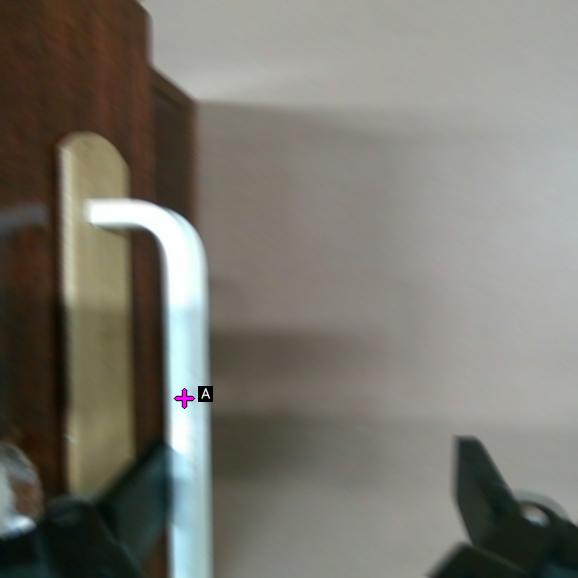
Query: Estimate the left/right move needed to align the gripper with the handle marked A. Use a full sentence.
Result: The horizontal offset in the image from the tool tip to the handle marked A is 3.7 centimetres to the left.
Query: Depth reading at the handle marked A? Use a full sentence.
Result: The distance between the lens and the handle marked A is 13.4 centimetres.
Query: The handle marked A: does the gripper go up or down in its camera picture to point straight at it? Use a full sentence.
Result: As shown by the wrist cam, the gripper reaches the handle marked A in aim by moving up.
